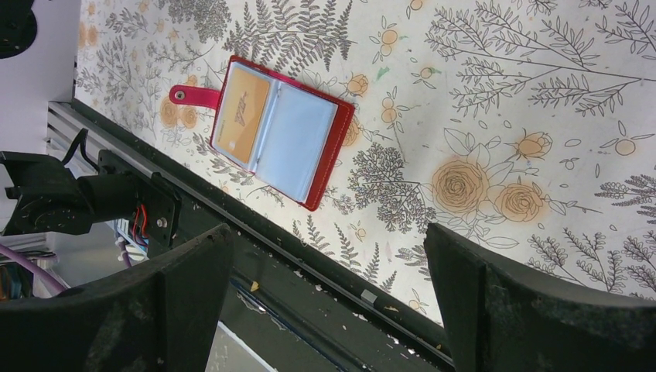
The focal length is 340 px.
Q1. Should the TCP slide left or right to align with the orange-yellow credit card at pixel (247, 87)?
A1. left

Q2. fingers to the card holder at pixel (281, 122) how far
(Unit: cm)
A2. 18.9 centimetres

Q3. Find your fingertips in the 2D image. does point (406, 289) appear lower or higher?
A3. lower

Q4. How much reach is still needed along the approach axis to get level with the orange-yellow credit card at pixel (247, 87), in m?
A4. 0.209 metres

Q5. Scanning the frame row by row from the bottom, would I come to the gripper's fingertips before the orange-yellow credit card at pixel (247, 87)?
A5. yes

